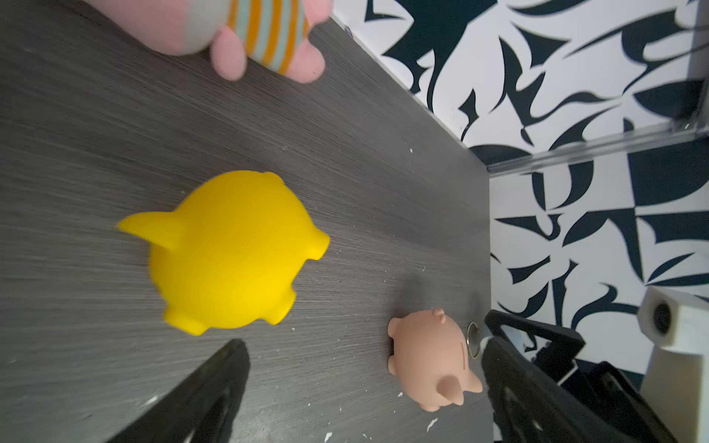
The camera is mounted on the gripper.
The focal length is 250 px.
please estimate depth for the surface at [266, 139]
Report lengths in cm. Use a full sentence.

From the viewpoint of this photo, the surface at [266, 139] is 27.9 centimetres away.

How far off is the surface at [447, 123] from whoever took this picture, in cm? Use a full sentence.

The distance from the camera to the surface at [447, 123] is 64.1 centimetres.

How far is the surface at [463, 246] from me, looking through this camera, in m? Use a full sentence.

The distance from the camera to the surface at [463, 246] is 0.606 metres.

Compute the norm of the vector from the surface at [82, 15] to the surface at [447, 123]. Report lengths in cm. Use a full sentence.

The surface at [82, 15] and the surface at [447, 123] sit about 63.2 centimetres from each other.

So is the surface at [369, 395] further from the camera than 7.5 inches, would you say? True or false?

True

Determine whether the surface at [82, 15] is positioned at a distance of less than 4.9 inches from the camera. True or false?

False

